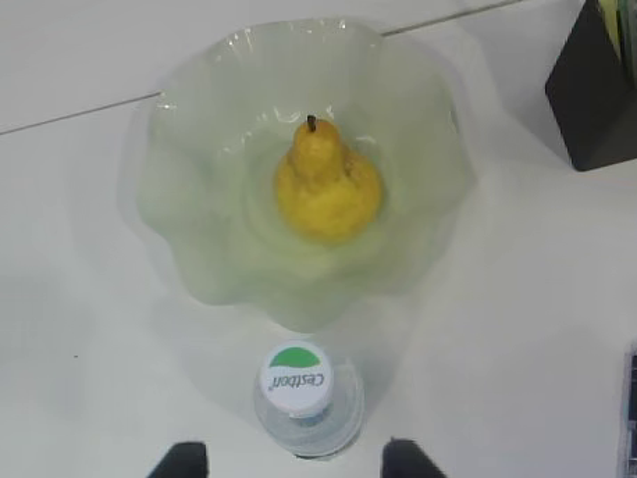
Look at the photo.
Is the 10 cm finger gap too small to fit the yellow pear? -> no
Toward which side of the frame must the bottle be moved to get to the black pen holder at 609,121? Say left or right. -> right
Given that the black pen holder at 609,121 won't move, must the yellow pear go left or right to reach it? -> right
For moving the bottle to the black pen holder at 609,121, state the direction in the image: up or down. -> up
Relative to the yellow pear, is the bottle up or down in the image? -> down
